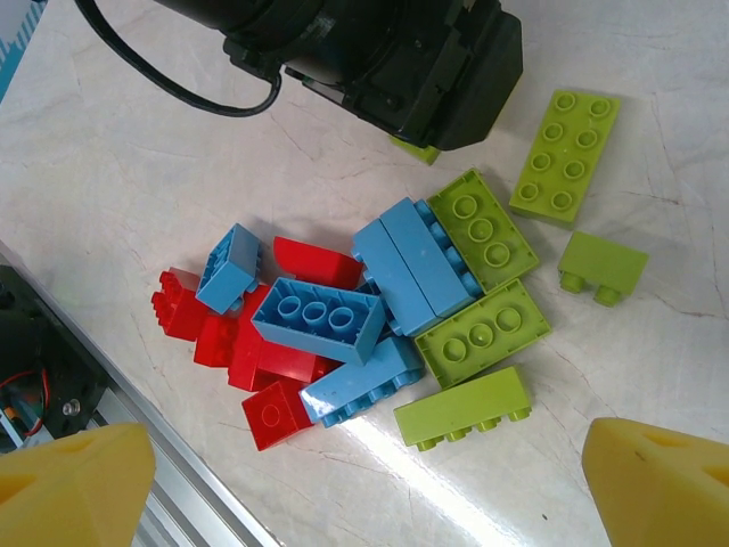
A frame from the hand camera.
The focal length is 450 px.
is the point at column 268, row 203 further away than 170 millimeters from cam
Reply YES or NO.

YES

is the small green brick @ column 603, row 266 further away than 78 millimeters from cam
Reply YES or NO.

YES

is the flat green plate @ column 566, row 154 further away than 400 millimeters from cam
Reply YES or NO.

NO

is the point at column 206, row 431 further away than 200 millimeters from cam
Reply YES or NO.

YES

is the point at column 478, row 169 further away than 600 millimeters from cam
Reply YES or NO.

NO

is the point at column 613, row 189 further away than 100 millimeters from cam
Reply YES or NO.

YES

